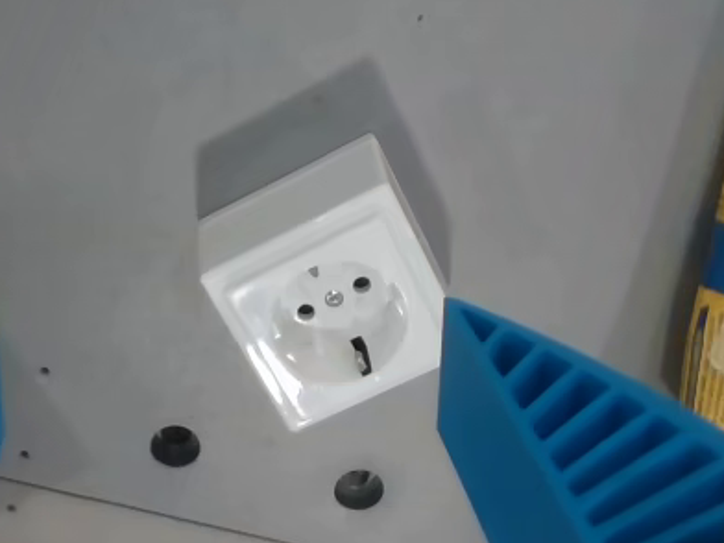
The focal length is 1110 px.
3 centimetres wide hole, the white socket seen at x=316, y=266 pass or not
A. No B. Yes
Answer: A.
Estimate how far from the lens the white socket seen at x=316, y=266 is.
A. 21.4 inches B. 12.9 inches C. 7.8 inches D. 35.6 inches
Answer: B.
